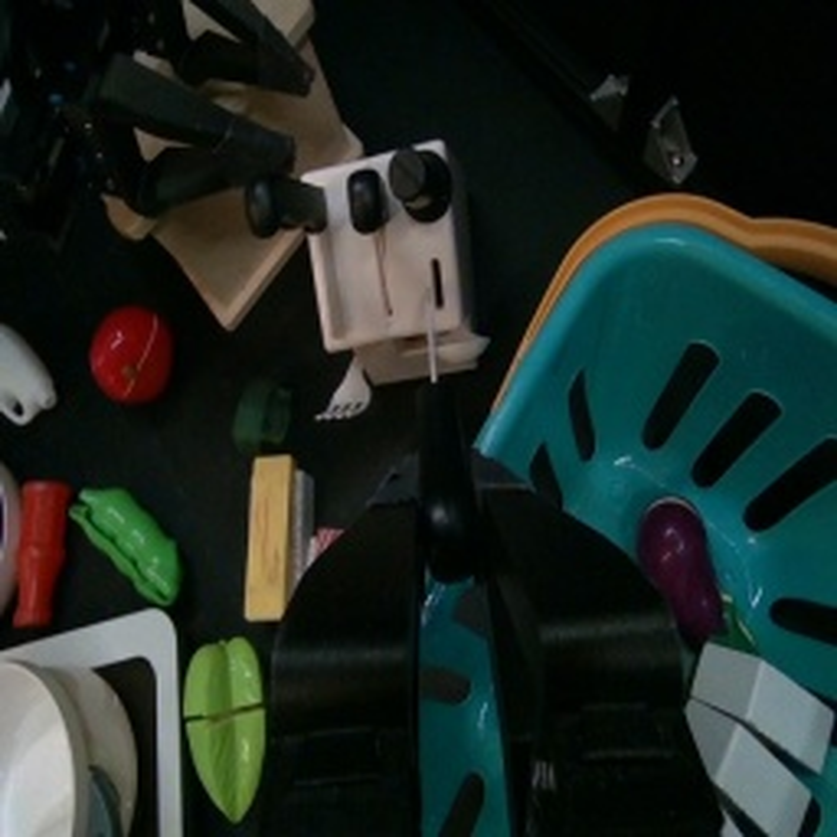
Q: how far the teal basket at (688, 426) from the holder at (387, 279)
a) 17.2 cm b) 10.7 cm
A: a) 17.2 cm
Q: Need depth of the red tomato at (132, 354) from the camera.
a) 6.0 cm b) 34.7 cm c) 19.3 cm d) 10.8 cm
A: b) 34.7 cm
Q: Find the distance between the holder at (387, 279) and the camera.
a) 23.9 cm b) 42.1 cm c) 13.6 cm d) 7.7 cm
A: a) 23.9 cm
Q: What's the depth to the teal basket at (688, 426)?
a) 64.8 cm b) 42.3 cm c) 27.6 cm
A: c) 27.6 cm
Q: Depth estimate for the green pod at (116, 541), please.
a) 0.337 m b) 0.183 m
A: a) 0.337 m
